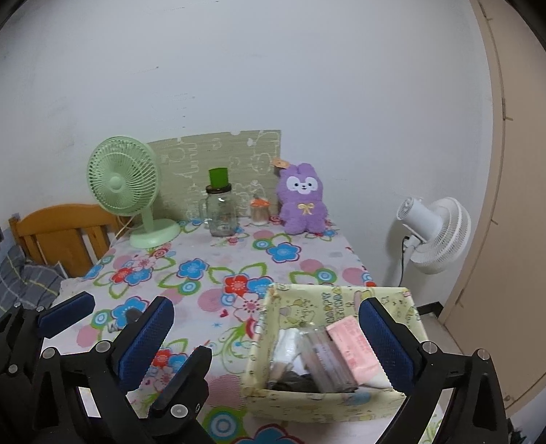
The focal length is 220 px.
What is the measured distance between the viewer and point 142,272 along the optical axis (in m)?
0.461

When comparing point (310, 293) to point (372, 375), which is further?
point (310, 293)

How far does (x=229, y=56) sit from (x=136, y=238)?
0.623 metres

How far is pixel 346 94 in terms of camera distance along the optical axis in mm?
612

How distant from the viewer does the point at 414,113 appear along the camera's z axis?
25.02 inches

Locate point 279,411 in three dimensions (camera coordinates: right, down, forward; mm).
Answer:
(8, 178, 156)

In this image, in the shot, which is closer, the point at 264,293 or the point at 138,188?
the point at 264,293

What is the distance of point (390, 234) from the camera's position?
32.65 inches

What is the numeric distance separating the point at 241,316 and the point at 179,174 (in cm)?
51.8

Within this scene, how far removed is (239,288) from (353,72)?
28.37 inches

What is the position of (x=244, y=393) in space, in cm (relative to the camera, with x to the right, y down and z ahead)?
(-2.3, 14.3, 14.7)

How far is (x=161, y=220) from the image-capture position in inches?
27.00

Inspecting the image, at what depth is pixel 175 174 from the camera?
676 mm

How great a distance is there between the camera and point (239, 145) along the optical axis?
0.661 m

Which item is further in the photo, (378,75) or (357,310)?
(378,75)

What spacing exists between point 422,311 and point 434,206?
838 mm

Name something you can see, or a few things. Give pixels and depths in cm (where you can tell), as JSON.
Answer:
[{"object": "clear packet", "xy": [318, 359]}, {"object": "pink packet", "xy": [352, 346], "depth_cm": 22.2}, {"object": "pale yellow fabric basket", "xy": [325, 404], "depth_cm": 14.0}]

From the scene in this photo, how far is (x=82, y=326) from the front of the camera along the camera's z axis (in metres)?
0.281
